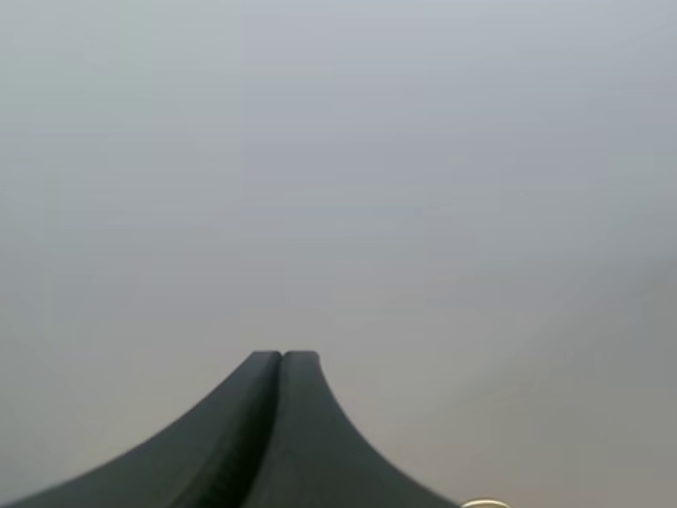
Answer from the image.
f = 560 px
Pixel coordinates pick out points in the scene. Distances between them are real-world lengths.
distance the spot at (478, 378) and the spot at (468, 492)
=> about 125 mm
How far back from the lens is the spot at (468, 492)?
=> about 553 mm
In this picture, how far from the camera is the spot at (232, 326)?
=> about 531 mm
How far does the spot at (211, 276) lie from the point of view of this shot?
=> about 520 mm
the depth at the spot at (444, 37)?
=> about 442 mm
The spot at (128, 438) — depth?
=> about 578 mm
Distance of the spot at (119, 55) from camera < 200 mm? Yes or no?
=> no
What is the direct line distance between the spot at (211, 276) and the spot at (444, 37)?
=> about 293 mm
